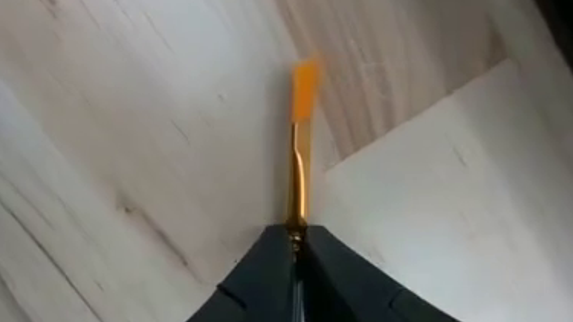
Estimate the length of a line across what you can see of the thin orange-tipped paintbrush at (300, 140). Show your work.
Actual size ≈ 3.4 cm
Edges: (295, 224), (306, 60)
Apparent size = √((306 - 295)² + (224 - 60)²) = 164 px
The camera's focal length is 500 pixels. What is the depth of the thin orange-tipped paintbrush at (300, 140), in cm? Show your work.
Distance from the camera = focal length × actual size / apparent size = 500 × 3.4 / 164 = 10.4 cm
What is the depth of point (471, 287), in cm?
11.1
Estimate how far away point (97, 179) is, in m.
0.107
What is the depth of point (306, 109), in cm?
10.1
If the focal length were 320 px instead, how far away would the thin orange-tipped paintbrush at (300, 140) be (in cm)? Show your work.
Distance from the camera = focal length × actual size / apparent size = 320 × 3.4 / 164 = 6.6 cm
